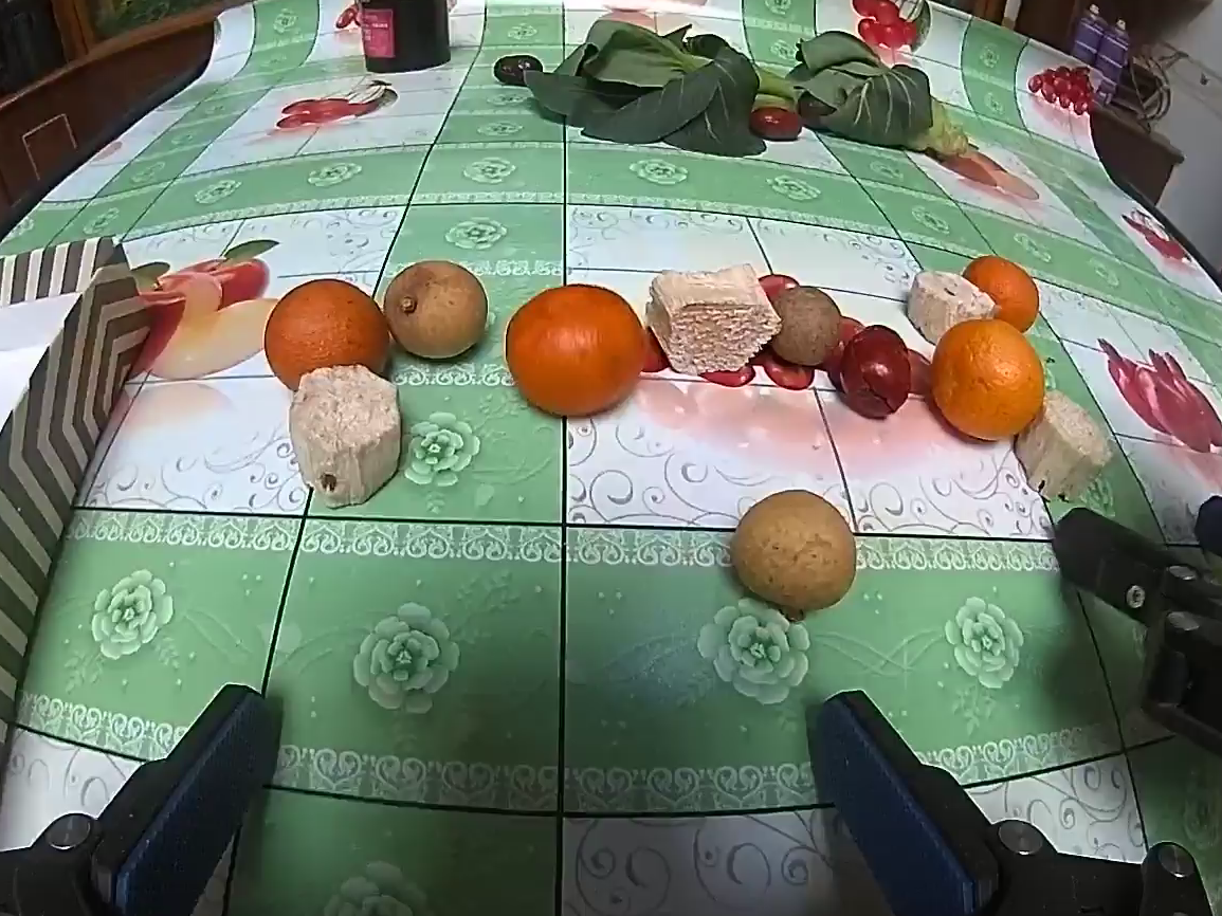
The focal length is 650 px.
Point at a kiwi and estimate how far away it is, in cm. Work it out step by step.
Position in the image: (437, 306)
Opposite edges: (389, 326), (483, 291)
Size in the image = √((483 − 389)² + (326 − 291)²) = 100 px
Physical size ≈ 2.5 cm
Depth = focal length × physical size ÷ size in the image = 650 × 2.5 ÷ 100 = 16.2 cm
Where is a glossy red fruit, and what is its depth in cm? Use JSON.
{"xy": [872, 363], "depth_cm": 15.0}
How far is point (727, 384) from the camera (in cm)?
16.5
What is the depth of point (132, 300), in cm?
16.2
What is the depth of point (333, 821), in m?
0.102
